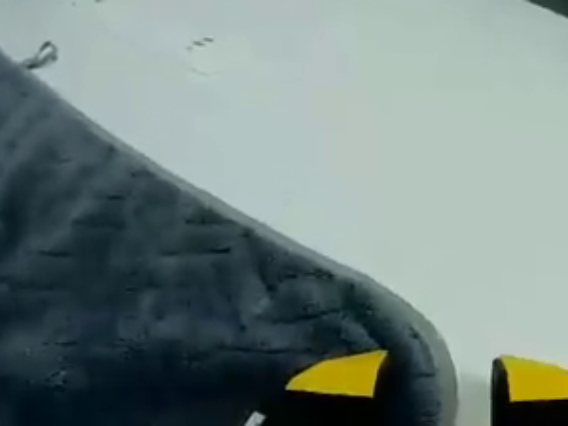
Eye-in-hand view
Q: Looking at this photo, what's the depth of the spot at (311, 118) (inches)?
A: 9.0 in.
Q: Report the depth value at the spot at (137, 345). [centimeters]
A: 12.4 cm.
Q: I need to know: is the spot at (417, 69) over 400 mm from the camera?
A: No.
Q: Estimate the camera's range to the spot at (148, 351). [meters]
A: 0.122 m.
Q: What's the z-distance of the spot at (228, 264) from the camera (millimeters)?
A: 149 mm.
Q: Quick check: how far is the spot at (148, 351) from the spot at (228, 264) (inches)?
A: 1.8 in.
